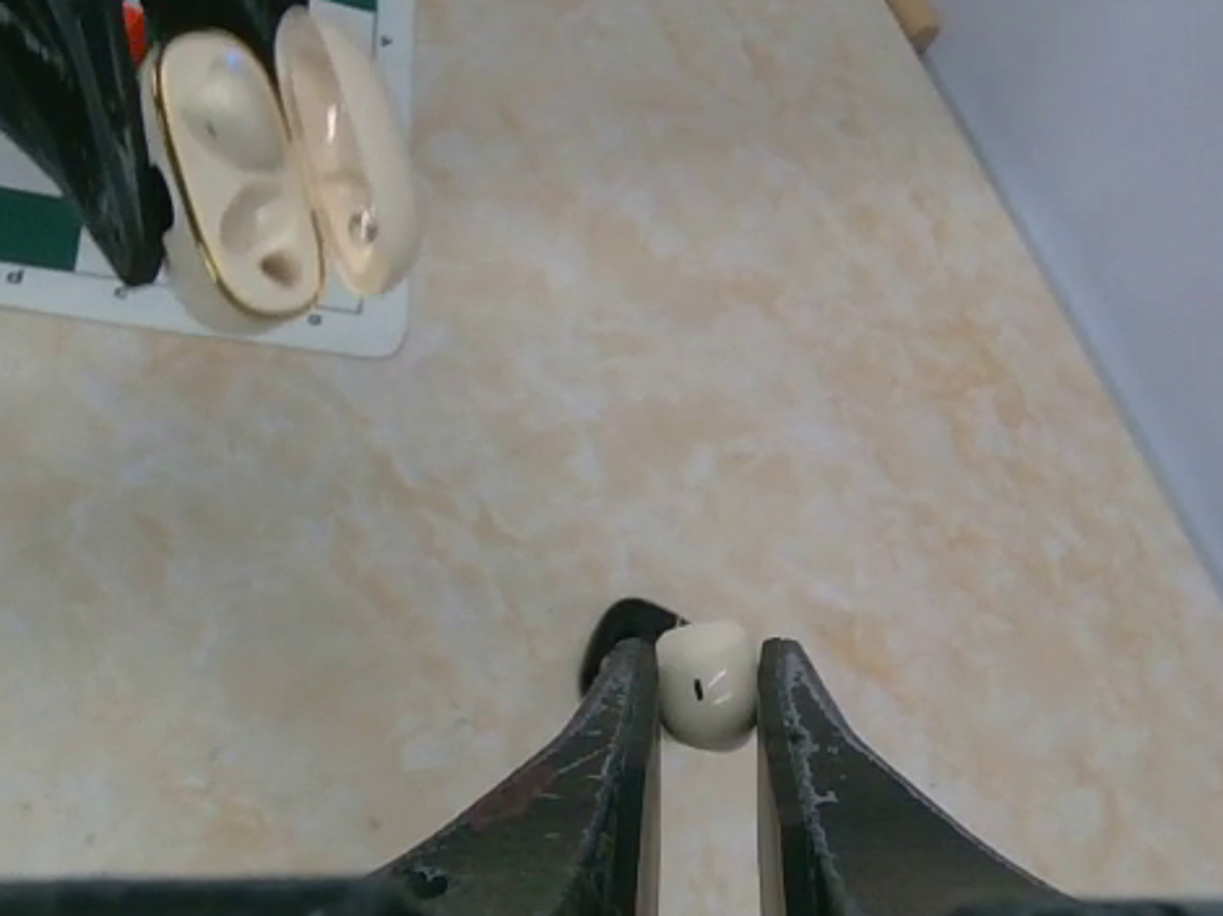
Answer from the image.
Operator: Tell me the width of the cream charging case at pixel (x=290, y=183) in the real world. Measure in centimetres.
Robot: Just about 4.1 centimeters.
Operator: Compute the depth of the cream charging case at pixel (x=290, y=183) in camera coordinates. Measure in centimetres.
Robot: Estimated at 20.8 centimeters.
